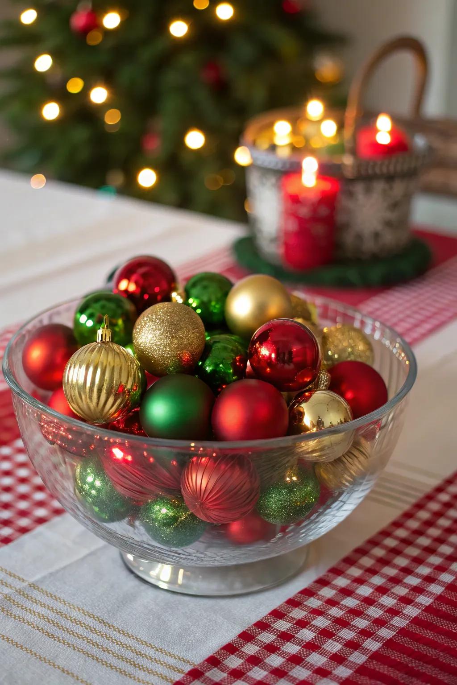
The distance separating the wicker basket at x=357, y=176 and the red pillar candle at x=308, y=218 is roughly 8 centimeters.
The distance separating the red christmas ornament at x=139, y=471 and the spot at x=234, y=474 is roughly 7 centimeters.
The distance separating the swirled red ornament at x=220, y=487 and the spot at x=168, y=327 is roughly 15 centimeters.
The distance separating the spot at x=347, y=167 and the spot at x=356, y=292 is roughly 16 centimeters.
